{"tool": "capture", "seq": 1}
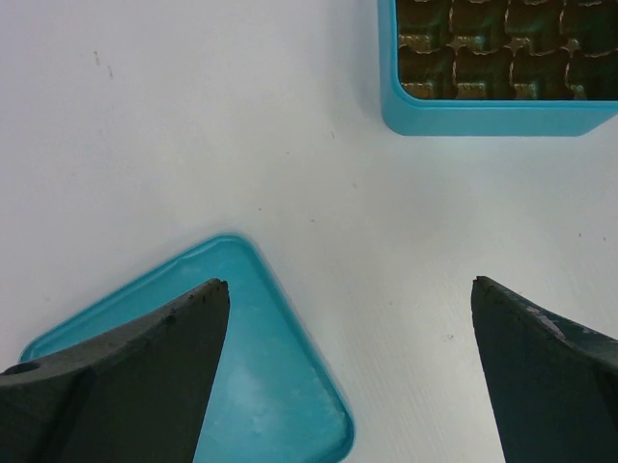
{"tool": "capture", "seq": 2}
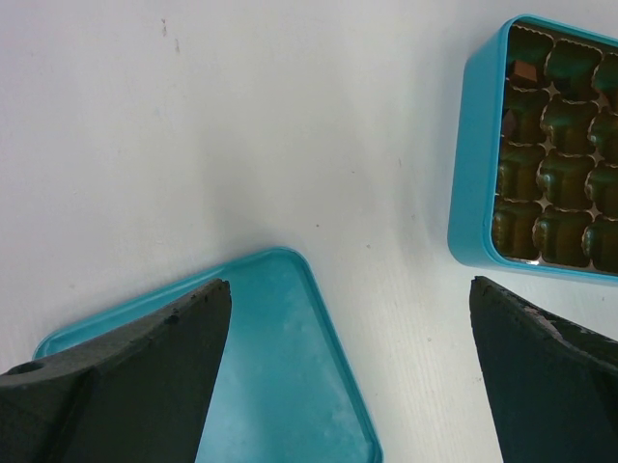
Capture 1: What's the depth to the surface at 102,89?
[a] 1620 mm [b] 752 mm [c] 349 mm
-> c
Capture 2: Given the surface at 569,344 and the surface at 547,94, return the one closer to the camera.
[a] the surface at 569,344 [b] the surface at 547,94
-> a
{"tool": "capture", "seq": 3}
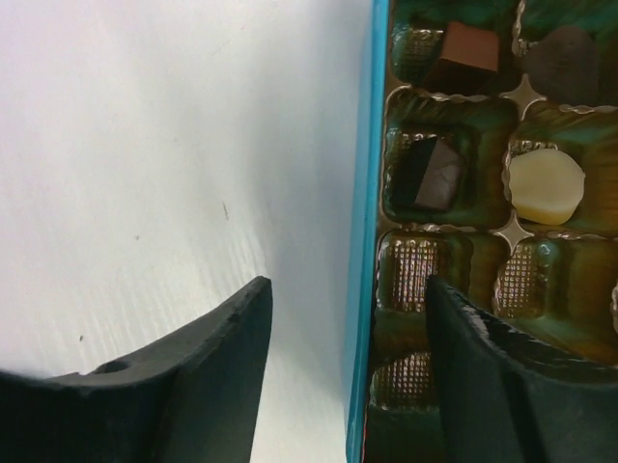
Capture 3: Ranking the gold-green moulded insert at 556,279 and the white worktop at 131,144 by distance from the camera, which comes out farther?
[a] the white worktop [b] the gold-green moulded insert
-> a
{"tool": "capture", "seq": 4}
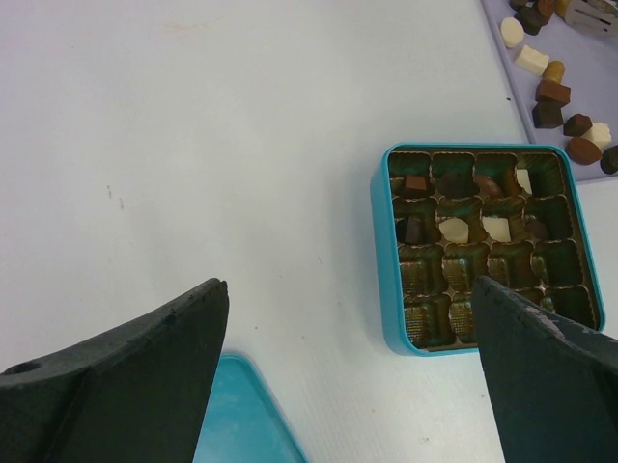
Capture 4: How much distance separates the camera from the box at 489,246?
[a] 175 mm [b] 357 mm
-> b
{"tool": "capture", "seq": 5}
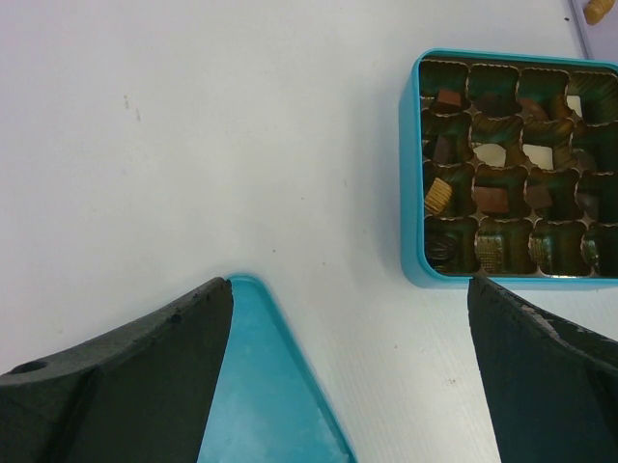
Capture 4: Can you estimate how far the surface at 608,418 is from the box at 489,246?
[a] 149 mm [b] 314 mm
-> b
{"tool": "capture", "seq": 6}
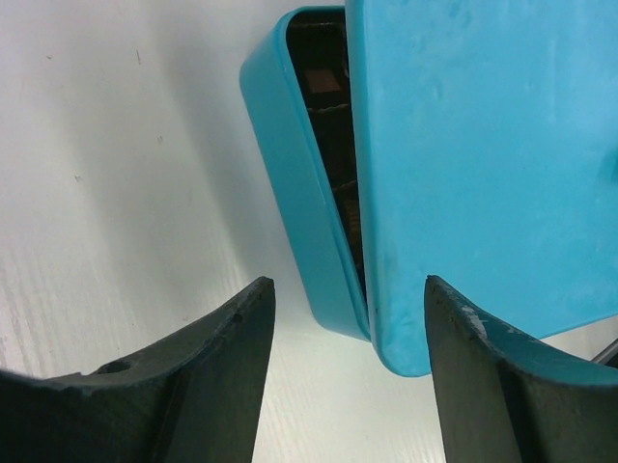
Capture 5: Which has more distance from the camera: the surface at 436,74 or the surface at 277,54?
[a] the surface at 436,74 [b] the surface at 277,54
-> b
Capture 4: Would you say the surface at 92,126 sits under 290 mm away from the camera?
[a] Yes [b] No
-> b
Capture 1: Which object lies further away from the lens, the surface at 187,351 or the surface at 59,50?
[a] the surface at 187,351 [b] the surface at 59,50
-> b
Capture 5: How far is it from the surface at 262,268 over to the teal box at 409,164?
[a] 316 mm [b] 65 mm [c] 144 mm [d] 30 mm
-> c
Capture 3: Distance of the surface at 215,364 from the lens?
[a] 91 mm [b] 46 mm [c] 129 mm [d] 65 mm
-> a
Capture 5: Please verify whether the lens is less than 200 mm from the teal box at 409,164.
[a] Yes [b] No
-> b
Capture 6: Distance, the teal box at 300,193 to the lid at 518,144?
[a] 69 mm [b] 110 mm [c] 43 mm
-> b
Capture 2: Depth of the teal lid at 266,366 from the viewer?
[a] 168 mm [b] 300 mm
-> b
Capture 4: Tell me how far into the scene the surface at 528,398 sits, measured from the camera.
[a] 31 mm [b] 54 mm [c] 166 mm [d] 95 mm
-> d
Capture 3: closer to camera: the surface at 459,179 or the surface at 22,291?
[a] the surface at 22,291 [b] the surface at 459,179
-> b
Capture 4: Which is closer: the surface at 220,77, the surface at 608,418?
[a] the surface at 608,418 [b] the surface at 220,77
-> a
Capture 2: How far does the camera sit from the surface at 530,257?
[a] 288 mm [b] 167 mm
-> a
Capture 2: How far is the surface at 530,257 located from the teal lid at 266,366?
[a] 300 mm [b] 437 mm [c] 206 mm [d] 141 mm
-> c
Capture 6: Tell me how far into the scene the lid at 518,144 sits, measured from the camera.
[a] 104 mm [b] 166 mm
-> b
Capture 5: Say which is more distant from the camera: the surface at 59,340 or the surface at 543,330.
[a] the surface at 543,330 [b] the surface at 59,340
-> b
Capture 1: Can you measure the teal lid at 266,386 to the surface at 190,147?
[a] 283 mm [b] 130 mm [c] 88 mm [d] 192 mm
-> d
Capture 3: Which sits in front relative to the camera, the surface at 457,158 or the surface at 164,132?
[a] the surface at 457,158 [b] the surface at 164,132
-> a
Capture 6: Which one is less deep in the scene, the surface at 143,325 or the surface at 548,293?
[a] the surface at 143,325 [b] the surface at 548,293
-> b
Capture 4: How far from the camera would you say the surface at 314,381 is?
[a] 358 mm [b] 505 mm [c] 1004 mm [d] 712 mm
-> a
